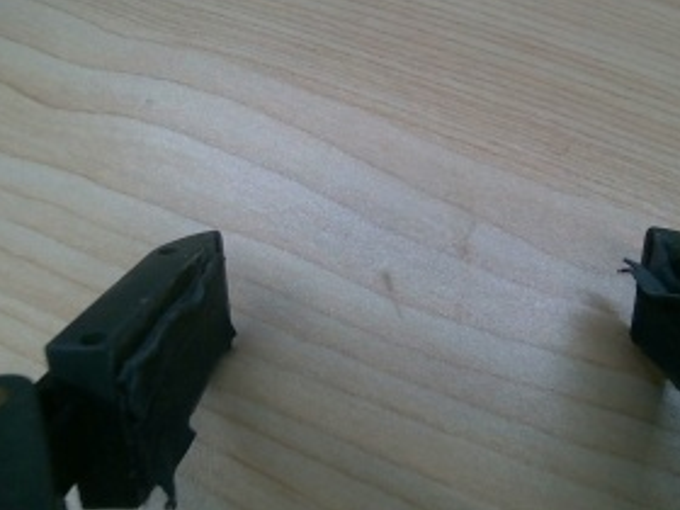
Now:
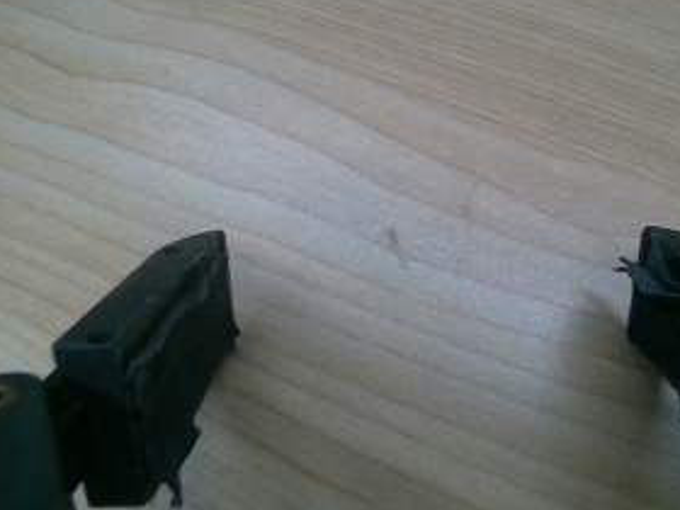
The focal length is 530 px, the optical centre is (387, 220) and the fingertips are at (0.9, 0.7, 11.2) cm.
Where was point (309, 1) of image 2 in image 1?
[299, 25]
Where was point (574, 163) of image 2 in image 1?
[576, 198]
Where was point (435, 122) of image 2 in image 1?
[431, 155]
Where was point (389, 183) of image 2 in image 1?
[384, 222]
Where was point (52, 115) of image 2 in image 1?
[29, 151]
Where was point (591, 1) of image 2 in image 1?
[592, 22]
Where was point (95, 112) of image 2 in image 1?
[76, 147]
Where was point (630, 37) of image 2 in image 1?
[632, 61]
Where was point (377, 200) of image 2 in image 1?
[371, 241]
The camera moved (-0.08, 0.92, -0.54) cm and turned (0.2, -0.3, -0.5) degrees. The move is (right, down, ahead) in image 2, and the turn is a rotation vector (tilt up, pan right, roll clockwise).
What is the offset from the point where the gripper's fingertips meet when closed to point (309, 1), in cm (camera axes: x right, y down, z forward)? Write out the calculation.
Match in image 1: (299, 25)
Lens distortion: small
Corrected for the turn = (299, 25) rotated by (-0.2, 0.3, 0.5) degrees = (304, 27)
Parallax in y = 27 − 1 = 26 px
Pixels from centre = 27 − 220 = -193 px
Depth = (focal length × move down − pixels from centre × move ahead) / parallax = (530 × 0.92 − (-193) × (-0.54)) / 26 = (487.6 − 104.22) / 26 = 383.38 / 26 = 14.7 cm
Right of the camera = (x − centre x) × depth / focal length = (309 − 387) × 14.7 / 530 = -2.2 cm
Down from the camera = (y − centre y) × depth / focal length = (1 − 220) × 14.7 / 530 = -6.1 cm
Offset = (right, down, depth) − fingertips = (-2.2, -6.1, 14.7) − (0.9, 0.7, 11.2) = (-3.1, -6.8, 3.5) cm
Between the fingers? no
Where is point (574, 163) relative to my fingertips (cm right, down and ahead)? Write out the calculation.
Match in image 1: (576, 198)
Lens distortion: small
Corrected for the turn = (576, 198) rotated by (-0.2, 0.3, 0.5) degrees = (579, 201)
Parallax in y = 201 − 163 = 38 px
Pixels from centre = 201 − 220 = -19 px
Depth = (focal length × move down − pixels from centre × move ahead) / parallax = (530 × 0.92 − (-19) × (-0.54)) / 38 = (487.6 − 10.26) / 38 = 477.34 / 38 = 12.6 cm
Right of the camera = (x − centre x) × depth / focal length = (574 − 387) × 12.6 / 530 = 4.4 cm
Down from the camera = (y − centre y) × depth / focal length = (163 − 220) × 12.6 / 530 = -1.4 cm
Offset = (right, down, depth) − fingertips = (4.4, -1.4, 12.6) − (0.9, 0.7, 11.2) = (3.5, -2.1, 1.4) cm
Between the fingers? no
